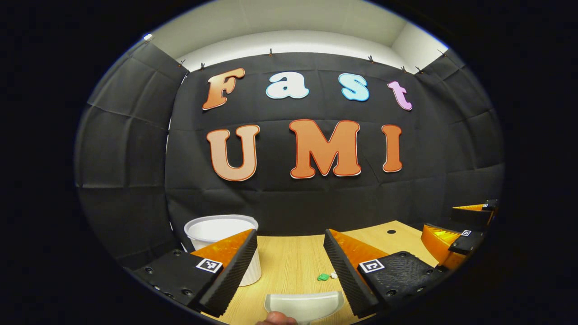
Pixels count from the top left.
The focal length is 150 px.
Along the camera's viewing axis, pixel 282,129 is 25.5 in out.
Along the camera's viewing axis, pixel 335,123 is 25.6 in out.
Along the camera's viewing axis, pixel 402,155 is 25.3 in out.
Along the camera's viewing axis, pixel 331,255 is 3.7 in out.
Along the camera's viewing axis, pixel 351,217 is 24.6 in out.
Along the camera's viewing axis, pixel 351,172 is 24.8 in out.
